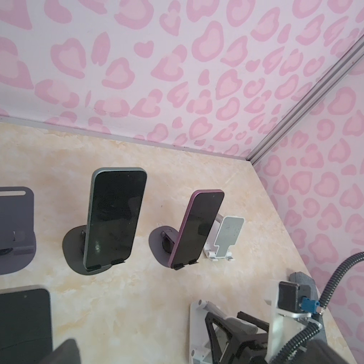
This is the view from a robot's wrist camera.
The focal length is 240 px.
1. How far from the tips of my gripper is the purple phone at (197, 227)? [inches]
The fingertips are 12.5in from the purple phone at (197, 227).
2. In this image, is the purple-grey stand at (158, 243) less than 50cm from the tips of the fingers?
yep
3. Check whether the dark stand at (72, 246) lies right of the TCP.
nope
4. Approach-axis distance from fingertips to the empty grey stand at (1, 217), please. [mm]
The empty grey stand at (1, 217): 188mm.
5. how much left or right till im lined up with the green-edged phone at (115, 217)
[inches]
For the green-edged phone at (115, 217): 3.9in to the left.
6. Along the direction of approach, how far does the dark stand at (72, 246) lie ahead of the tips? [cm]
26.3cm.
